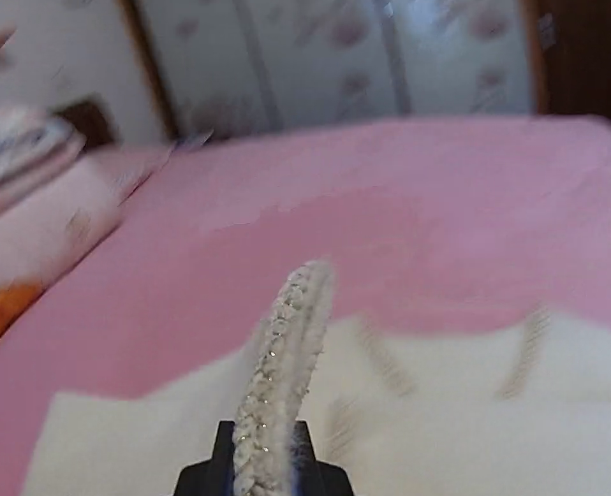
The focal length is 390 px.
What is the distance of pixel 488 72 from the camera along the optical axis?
1.661 meters

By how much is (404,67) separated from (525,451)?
190.8 cm

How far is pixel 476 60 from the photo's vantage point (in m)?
1.650

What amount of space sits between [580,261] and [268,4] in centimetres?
192.8

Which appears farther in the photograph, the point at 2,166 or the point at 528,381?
the point at 2,166

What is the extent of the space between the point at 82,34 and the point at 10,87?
1.837 feet

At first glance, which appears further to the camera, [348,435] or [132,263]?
[132,263]

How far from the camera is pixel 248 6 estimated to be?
1.787m

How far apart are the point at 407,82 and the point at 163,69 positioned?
138.2cm

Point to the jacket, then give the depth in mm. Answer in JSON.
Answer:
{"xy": [515, 438], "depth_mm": 240}

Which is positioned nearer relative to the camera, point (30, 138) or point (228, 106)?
point (30, 138)

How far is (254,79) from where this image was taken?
200.2 centimetres

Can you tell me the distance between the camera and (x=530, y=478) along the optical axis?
0.681 ft

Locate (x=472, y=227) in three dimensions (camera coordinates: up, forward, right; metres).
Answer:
(0.041, 0.559, 0.255)

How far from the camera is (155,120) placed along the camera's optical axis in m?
2.116

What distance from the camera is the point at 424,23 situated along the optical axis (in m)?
1.631

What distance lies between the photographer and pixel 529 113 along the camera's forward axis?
5.544 feet

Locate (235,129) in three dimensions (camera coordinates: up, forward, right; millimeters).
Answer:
(703, 2187, -390)
